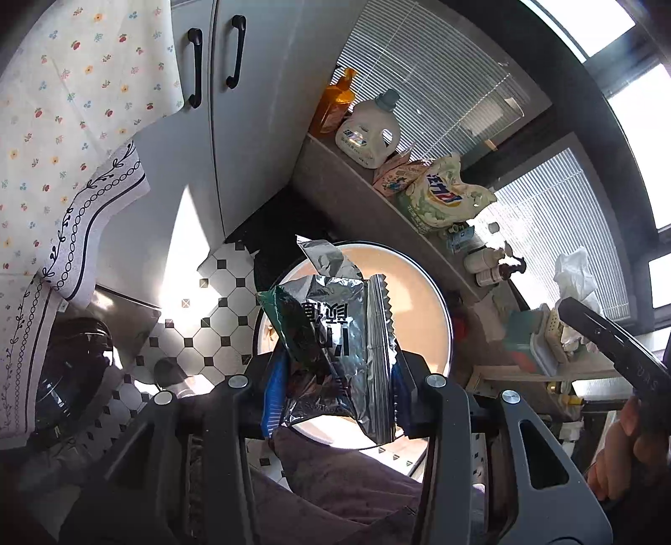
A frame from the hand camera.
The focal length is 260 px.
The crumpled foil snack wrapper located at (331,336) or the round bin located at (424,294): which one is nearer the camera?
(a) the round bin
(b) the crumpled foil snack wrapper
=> (b)
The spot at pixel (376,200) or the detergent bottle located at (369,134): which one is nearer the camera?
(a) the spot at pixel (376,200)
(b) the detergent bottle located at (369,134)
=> (b)
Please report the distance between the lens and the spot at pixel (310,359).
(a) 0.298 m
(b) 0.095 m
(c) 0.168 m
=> (b)
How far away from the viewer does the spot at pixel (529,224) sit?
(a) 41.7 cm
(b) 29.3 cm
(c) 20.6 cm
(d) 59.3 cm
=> (d)
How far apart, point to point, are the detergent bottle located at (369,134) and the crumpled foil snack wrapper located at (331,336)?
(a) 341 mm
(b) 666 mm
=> (b)
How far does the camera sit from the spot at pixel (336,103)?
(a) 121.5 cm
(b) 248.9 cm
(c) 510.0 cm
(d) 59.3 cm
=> (d)
